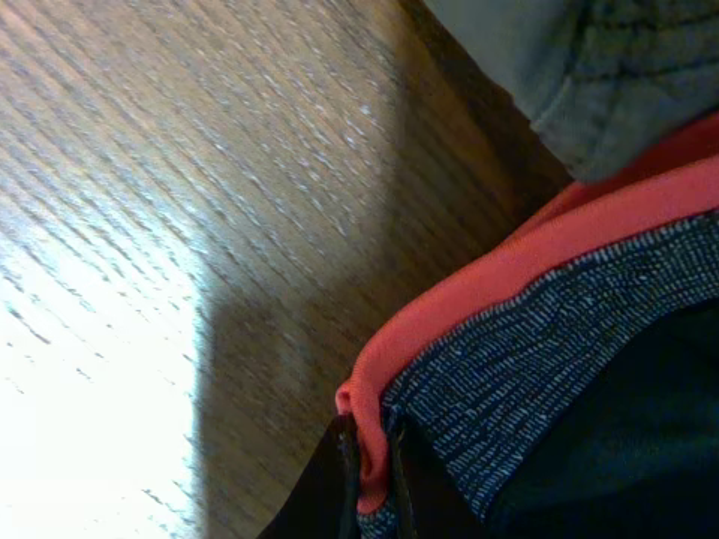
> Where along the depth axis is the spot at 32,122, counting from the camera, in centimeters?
Approximately 8.5 centimeters.
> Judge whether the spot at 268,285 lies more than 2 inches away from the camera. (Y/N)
Y.
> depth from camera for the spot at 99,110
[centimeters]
Approximately 8.6 centimeters.
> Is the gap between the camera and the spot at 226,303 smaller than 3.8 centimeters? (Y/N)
N.
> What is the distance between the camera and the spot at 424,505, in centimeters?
Approximately 6.1 centimeters.
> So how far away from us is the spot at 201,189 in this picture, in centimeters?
Approximately 9.1 centimeters.
